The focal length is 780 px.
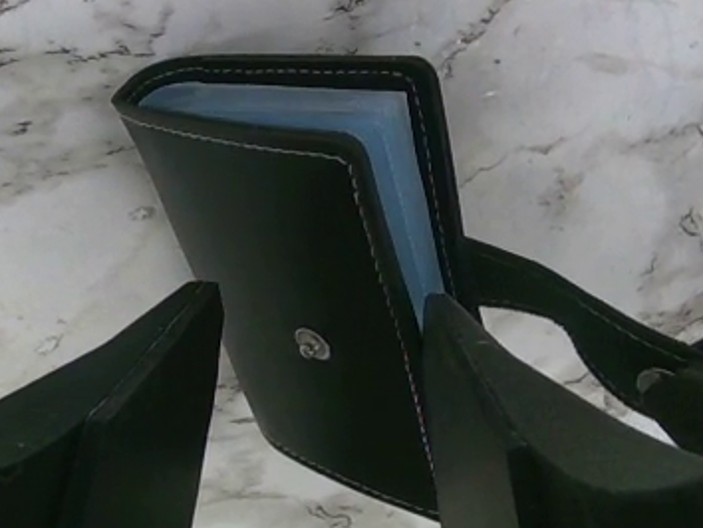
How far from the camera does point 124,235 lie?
0.20m

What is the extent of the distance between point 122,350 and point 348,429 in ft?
0.28

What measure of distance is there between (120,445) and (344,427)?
0.320ft

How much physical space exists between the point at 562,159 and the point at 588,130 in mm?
12

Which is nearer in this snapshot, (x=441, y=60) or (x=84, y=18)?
(x=84, y=18)

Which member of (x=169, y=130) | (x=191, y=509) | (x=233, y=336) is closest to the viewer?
(x=191, y=509)

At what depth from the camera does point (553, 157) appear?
0.769 ft

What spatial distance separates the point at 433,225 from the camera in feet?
0.52

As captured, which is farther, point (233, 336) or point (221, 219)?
point (233, 336)

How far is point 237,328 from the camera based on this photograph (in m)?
0.19

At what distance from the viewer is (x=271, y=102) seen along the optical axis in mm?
155

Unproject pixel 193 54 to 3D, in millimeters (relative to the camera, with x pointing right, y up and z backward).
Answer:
(-37, 49, -180)

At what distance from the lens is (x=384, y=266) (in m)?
0.14

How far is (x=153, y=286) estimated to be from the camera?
20.7 centimetres

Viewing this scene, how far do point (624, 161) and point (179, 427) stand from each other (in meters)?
0.18

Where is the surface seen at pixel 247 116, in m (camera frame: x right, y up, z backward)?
(-0.021, 0.030, -0.154)

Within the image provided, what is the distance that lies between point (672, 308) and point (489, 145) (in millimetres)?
115

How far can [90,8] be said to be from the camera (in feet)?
0.55

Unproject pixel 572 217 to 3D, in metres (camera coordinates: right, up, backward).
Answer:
(0.071, 0.015, -0.249)

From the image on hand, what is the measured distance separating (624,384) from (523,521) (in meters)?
0.09

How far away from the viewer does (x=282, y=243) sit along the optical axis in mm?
156

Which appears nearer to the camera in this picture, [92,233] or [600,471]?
[600,471]

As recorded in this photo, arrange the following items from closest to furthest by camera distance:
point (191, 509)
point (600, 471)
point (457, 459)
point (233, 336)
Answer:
1. point (600, 471)
2. point (457, 459)
3. point (191, 509)
4. point (233, 336)
